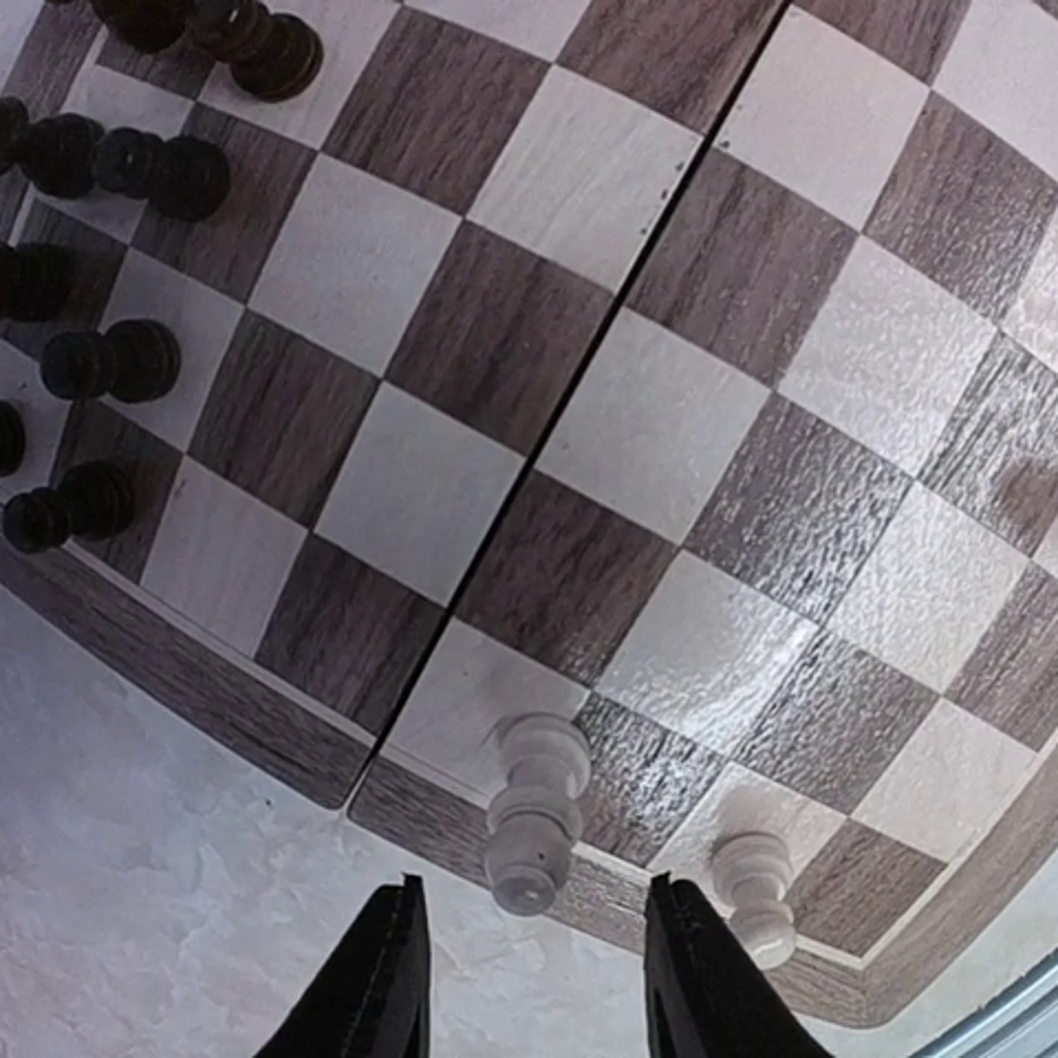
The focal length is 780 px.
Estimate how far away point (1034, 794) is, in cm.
13.3
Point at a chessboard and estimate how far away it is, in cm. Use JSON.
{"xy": [671, 364], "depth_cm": 12.3}
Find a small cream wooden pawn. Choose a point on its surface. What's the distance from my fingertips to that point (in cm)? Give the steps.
Where the fingertips would meet: pixel (534, 915), depth ≈ 9.4 cm
Small cream wooden pawn: pixel (534, 816), depth ≈ 11.0 cm
Ahead = object depth - fingertip depth = 11.0 - 9.4 = 1.6 cm
Right of the fingertips ≈ 0.0 cm
Down from the fingertips ≈ -0.8 cm
Distance = √(ahead² + right² + down²) = √(1.6² + 0.0² + (-0.8)²) = 1.8 cm
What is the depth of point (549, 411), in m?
0.127
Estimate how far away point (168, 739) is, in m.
0.186
